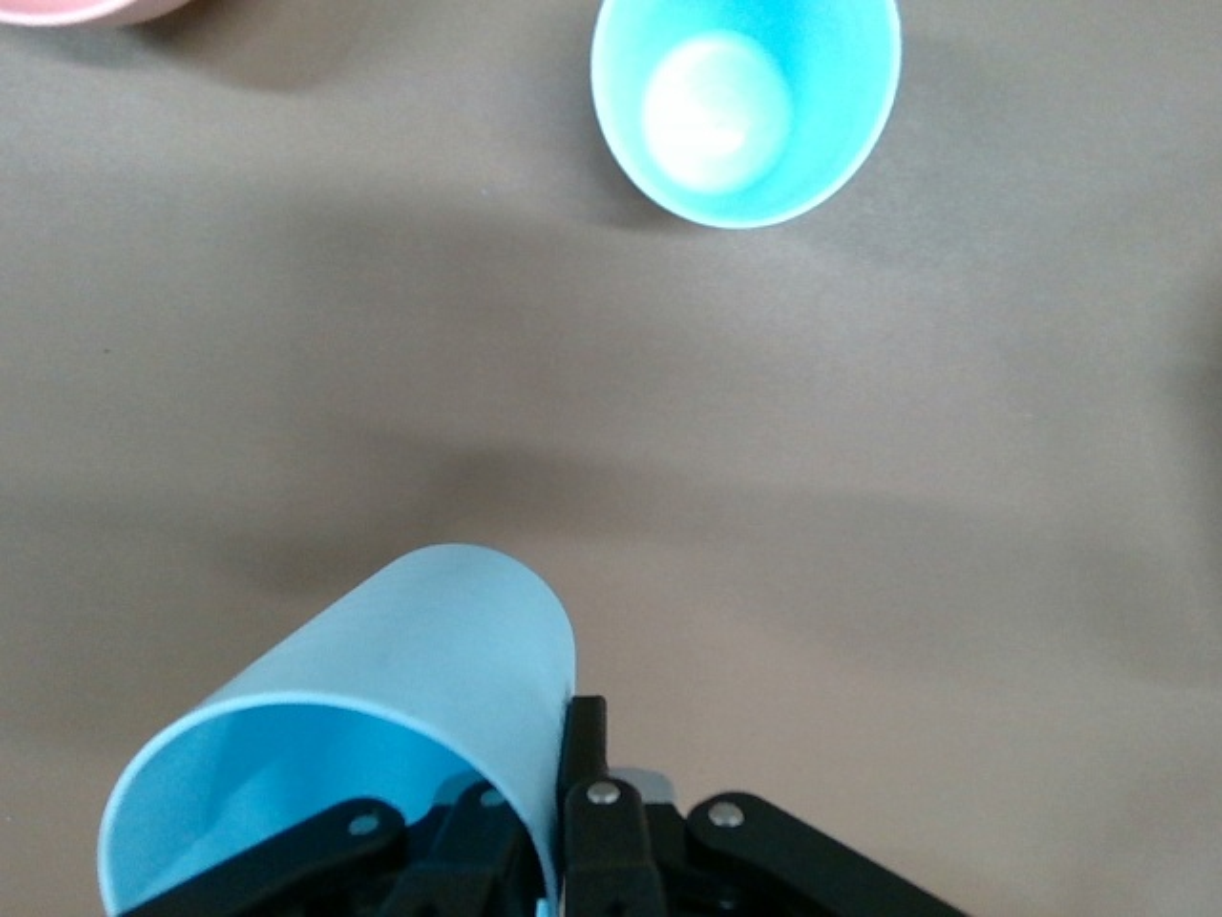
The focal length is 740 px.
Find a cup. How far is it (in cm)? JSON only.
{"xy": [739, 109], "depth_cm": 25.7}
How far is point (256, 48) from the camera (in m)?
0.260
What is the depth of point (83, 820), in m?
0.370
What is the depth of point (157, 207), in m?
0.278
